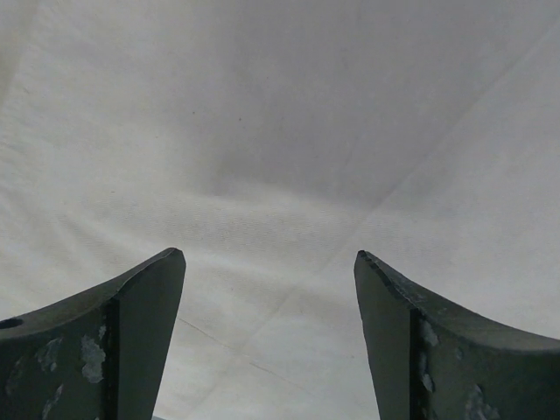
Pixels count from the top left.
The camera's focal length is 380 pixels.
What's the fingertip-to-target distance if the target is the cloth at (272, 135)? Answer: 5.5 cm
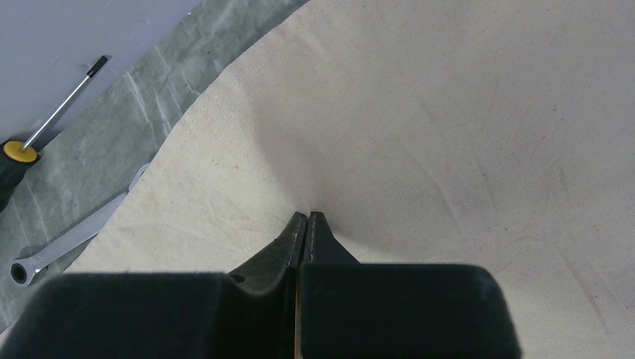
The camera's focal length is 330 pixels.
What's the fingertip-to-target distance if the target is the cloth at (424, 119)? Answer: 6.6 cm
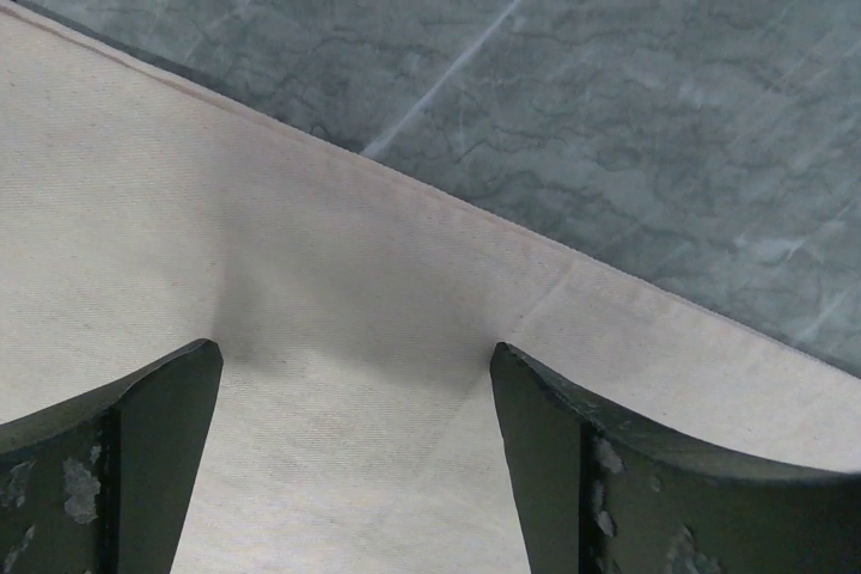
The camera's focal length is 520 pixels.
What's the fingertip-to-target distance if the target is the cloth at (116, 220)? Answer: 7.5 cm
